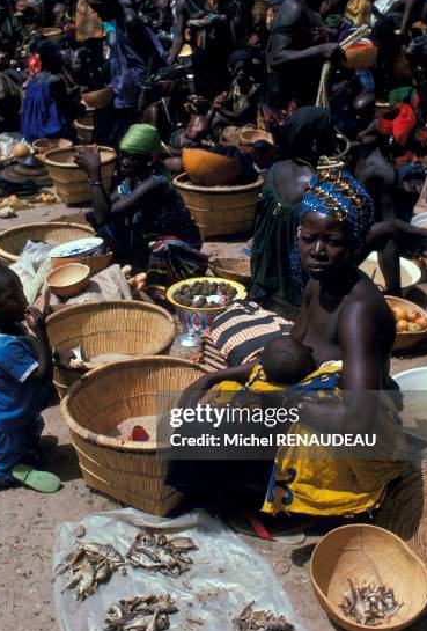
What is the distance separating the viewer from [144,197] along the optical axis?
429 cm

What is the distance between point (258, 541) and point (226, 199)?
3254mm

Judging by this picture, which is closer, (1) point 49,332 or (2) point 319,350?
(2) point 319,350

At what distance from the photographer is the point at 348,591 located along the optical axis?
7.95 feet

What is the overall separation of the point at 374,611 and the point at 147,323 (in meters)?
2.07

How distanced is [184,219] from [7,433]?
223 cm

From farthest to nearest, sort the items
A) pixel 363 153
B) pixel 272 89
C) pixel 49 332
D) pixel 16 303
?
pixel 272 89 → pixel 363 153 → pixel 49 332 → pixel 16 303

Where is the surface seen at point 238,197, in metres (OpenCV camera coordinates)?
(0.22, -1.01, 5.29)

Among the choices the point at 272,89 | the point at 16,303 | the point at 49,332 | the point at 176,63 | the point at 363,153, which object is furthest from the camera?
the point at 176,63

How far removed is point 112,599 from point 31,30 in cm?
1346

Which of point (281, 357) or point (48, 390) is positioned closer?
point (281, 357)

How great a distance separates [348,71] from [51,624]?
4.67 metres

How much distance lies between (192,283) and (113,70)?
12.3 feet

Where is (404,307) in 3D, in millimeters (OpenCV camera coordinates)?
(1296, -56, 4244)

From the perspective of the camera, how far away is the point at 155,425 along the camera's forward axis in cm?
337

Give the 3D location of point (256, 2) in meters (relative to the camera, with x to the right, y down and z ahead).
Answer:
(0.70, -5.09, 10.09)

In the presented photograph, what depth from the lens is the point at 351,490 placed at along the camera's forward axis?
240 cm

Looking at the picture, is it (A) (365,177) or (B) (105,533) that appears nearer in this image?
(B) (105,533)

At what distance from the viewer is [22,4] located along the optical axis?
14.4 metres

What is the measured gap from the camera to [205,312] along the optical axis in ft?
12.9

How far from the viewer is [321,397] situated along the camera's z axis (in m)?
2.26

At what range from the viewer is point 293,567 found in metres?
2.55

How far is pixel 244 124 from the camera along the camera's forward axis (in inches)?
289
